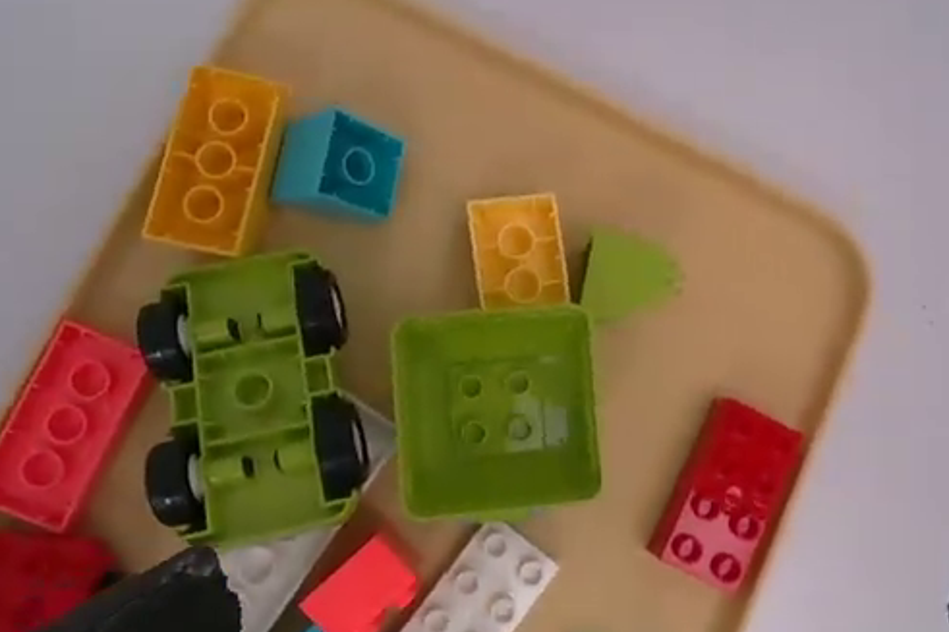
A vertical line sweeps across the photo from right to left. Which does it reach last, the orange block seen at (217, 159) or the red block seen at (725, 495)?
the orange block
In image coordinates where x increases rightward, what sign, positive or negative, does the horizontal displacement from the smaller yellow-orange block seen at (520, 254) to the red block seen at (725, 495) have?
positive
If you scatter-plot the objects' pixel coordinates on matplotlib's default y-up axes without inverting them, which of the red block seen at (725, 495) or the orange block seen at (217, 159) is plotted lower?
the orange block
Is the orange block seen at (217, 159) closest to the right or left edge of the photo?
left
